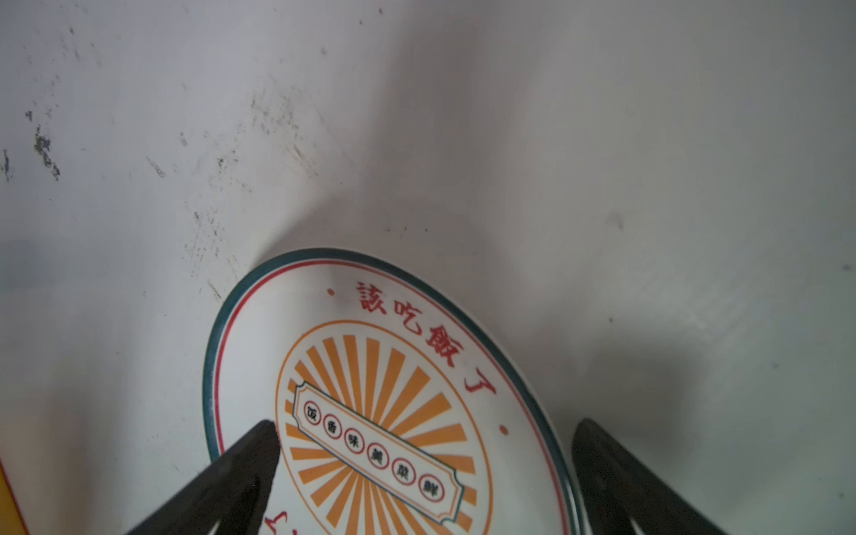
Prompt: Does the direction the gripper faces take it within 42 mm of the plate located at [417, 439]? Return a boolean.
Response: true

Prompt: would 33 mm of forward travel leave the gripper short of the plate located at [417, 439]
Return a boolean.
Response: false

